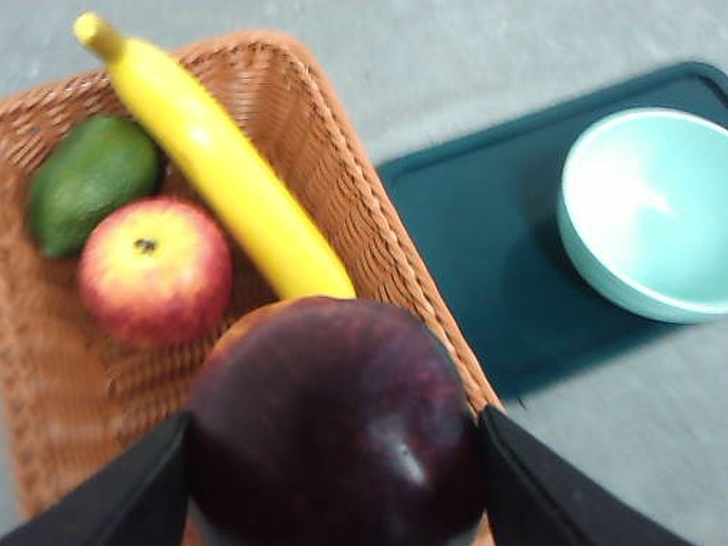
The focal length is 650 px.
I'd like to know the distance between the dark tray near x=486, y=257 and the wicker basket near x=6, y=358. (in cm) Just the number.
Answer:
25.8
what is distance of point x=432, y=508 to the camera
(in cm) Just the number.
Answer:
10.0
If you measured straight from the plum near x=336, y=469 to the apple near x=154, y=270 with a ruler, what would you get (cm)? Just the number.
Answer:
21.1
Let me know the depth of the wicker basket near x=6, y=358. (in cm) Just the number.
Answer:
28.0
